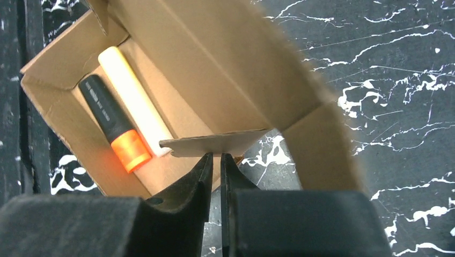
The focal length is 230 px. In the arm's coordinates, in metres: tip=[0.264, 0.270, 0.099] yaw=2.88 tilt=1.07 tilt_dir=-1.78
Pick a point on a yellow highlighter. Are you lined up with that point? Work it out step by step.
Yellow highlighter: at (154, 129)
Where the gripper would land, going straight down: (226, 165)
Offset right in the picture ≈ -0.067 m
Offset up in the picture ≈ 0.032 m
Picture right, in the arm's axes = (cos(yaw), sin(yaw)) = (cos(2.88), sin(2.88)) = (-0.966, 0.259)
Picture up, in the arm's axes = (-sin(yaw), cos(yaw)) = (-0.259, -0.966)
Move = offset right · picture right + offset up · picture up = -0.067 · (-0.966, 0.259) + 0.032 · (-0.259, -0.966) = (0.056, -0.048) m
New position = tip + move = (0.264, 0.270) + (0.056, -0.048) = (0.320, 0.222) m
Length of the move = √(0.056² + (-0.048)²) = 0.074 m
Lined up (within 0.02 m)? 0.074 ≥ 0.02, so no
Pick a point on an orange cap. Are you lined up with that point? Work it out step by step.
Orange cap: at (128, 146)
Where the gripper would land, going straight down: (226, 165)
Offset right in the picture ≈ -0.091 m
Offset up in the picture ≈ 0.017 m
Picture right, in the arm's axes = (cos(yaw), sin(yaw)) = (cos(2.88), sin(2.88)) = (-0.966, 0.259)
Picture up, in the arm's axes = (-sin(yaw), cos(yaw)) = (-0.259, -0.966)
Move = offset right · picture right + offset up · picture up = -0.091 · (-0.966, 0.259) + 0.017 · (-0.259, -0.966) = (0.084, -0.040) m
New position = tip + move = (0.264, 0.270) + (0.084, -0.040) = (0.348, 0.230) m
Length of the move = √(0.084² + (-0.040)²) = 0.093 m
Lined up (within 0.02 m)? 0.093 ≥ 0.02, so no
